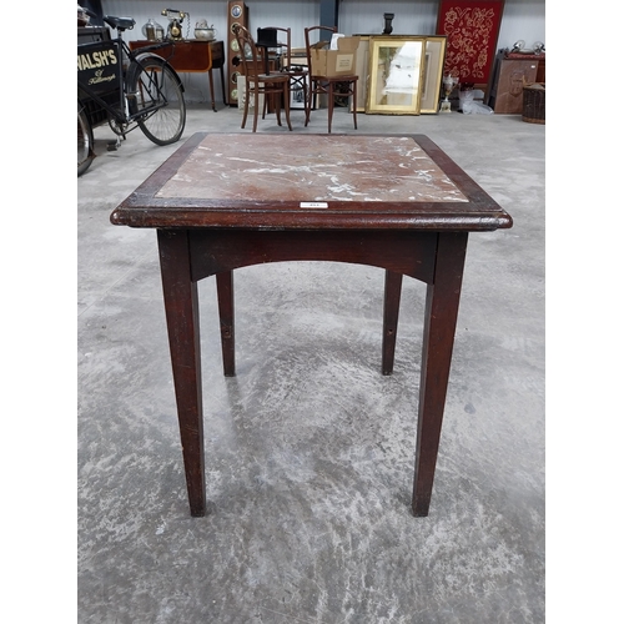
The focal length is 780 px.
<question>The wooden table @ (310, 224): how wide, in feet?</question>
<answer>2.0</answer>
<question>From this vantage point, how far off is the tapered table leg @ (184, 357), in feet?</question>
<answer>4.3</answer>
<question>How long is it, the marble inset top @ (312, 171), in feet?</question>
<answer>1.6</answer>
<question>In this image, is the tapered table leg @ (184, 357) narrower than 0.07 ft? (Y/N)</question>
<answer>N</answer>
